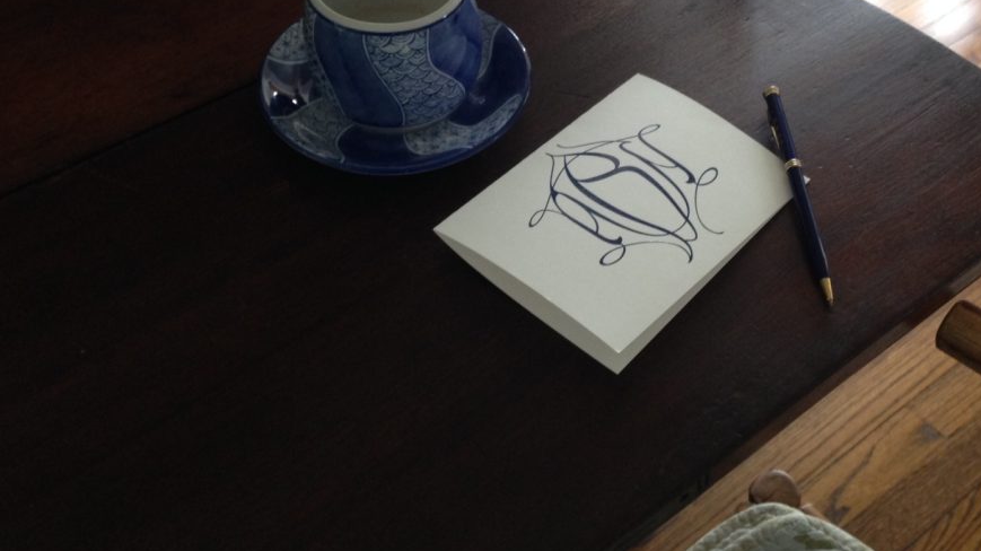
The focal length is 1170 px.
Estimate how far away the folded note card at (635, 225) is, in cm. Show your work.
Edges: (521, 306), (716, 113)
True span across the line of sight ≈ 15.3 cm
Apparent span = √((716 - 521)² + (306 - 113)²) = 274 px
Distance = focal length × true span / apparent span = 1170 × 15.3 / 274 = 65.3 cm
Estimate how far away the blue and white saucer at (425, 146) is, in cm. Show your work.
Edges: (260, 101), (530, 84)
True span across the line of sight ≈ 16.3 cm
Apparent span = √((530 - 260)² + (101 - 84)²) = 271 px
Distance = focal length × true span / apparent span = 1170 × 16.3 / 271 = 70.4 cm
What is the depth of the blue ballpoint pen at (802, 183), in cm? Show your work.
Edges: (770, 87), (832, 305)
True span across the line of sight ≈ 12.9 cm
Apparent span = √((832 - 770)² + (305 - 87)²) = 227 px
Distance = focal length × true span / apparent span = 1170 × 12.9 / 227 = 66.5 cm
